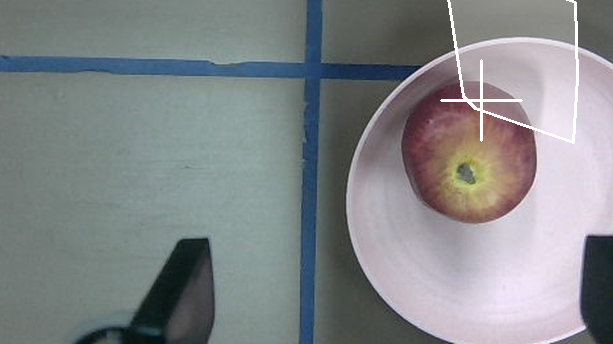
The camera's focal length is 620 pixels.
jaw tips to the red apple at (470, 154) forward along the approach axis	16 cm
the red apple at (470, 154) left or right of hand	Right
